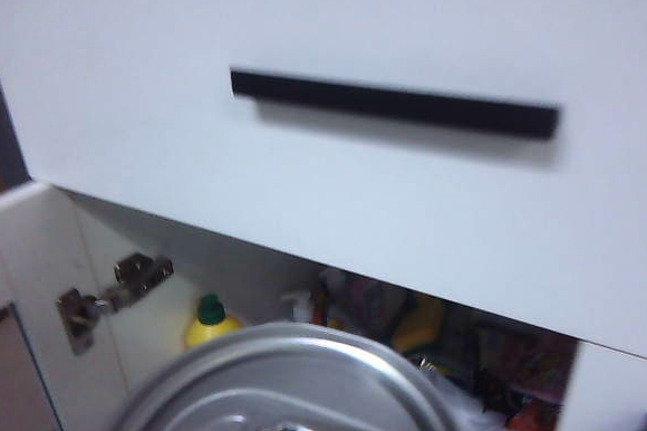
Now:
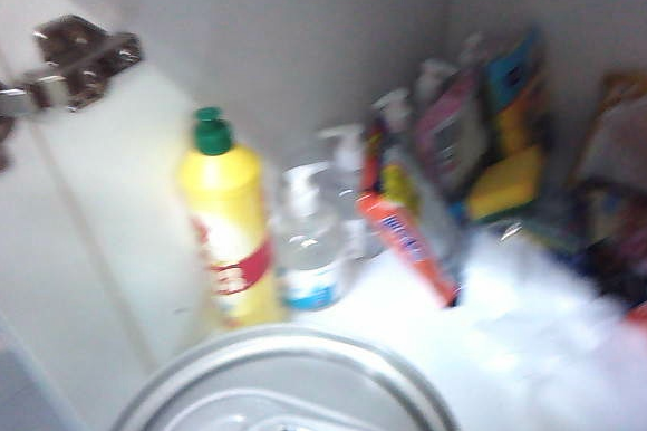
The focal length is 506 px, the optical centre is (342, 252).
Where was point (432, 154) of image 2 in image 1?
[364, 306]
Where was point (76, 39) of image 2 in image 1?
[137, 265]
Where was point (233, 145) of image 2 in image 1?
[225, 316]
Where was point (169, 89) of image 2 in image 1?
[184, 284]
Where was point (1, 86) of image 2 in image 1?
[95, 299]
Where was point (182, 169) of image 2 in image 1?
[190, 331]
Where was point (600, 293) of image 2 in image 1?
[483, 409]
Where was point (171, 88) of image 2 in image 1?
[186, 283]
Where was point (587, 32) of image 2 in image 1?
hidden
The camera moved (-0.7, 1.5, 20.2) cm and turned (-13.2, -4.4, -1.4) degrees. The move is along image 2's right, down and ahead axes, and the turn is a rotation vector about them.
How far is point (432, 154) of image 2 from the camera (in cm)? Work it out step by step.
Same point in image 1: (364, 306)
Lens distortion: small
Corrected for the turn = (364, 306) rotated by (13.2, 4.4, 1.4) degrees = (403, 190)
Parallax in y = 190 - 154 = 36 px
Pixels from centre = 190 - 252 = -62 px
Depth = (focal length * move down - pixels from centre * move ahead) / parallax = (506 * 1.5 - (-62) * 20.2) / 36 = (759 - (-1252.4)) / 36 = 2011.4 / 36 = 55.9 cm
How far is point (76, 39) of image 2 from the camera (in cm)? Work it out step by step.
Same point in image 1: (137, 265)
Lens distortion: small
Corrected for the turn = (137, 265) rotated by (13.2, 4.4, 1.4) degrees = (178, 144)
Parallax in y = 144 - 39 = 105 px
Pixels from centre = 144 - 252 = -108 px
Depth = (focal length * move down - pixels from centre * move ahead) / parallax = (506 * 1.5 - (-108) * 20.2) / 105 = (759 - (-2181.6)) / 105 = 2940.6 / 105 = 28.0 cm
